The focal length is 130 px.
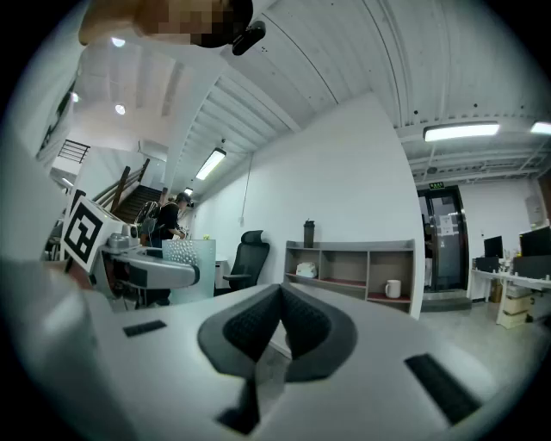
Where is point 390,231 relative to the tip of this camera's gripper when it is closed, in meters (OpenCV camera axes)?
(0.724, 0.022, 0.562)

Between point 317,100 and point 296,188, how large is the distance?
3.747 feet

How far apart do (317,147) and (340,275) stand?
1206mm

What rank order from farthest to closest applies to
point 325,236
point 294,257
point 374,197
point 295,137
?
point 295,137
point 294,257
point 325,236
point 374,197

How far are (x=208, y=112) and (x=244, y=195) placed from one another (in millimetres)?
1343

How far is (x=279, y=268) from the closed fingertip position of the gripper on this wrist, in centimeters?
118.3

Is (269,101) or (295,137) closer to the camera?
(269,101)

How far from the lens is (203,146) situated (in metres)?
2.029

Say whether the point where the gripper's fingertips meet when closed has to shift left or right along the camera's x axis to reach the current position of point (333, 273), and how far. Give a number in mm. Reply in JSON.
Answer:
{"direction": "right", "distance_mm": 417}

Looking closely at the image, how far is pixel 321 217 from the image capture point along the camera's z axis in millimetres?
1036

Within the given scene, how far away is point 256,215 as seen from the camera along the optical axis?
1.653 m

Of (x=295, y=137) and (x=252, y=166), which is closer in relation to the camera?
(x=295, y=137)

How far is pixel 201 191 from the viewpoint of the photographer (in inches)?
151.81

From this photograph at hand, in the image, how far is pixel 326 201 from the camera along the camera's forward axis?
1035 millimetres

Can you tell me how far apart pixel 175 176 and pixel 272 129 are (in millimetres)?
2981

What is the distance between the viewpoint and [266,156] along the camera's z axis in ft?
6.051

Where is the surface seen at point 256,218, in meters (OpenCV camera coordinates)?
(-0.265, -0.013, 1.640)

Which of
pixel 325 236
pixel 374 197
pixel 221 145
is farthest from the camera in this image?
pixel 221 145

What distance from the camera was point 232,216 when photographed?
212.6 centimetres

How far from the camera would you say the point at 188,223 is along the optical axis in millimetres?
4843

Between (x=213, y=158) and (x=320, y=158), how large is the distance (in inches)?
63.89

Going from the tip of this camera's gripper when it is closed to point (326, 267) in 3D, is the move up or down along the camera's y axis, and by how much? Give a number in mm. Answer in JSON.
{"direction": "down", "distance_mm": 298}

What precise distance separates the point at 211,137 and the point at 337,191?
2.137m

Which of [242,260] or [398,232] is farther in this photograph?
[242,260]

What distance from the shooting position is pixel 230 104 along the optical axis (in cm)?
130.2

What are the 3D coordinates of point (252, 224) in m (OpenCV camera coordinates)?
(-0.314, 0.065, 1.667)

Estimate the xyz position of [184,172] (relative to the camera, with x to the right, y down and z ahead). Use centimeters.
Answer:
(-234.8, -118.9, 280.8)
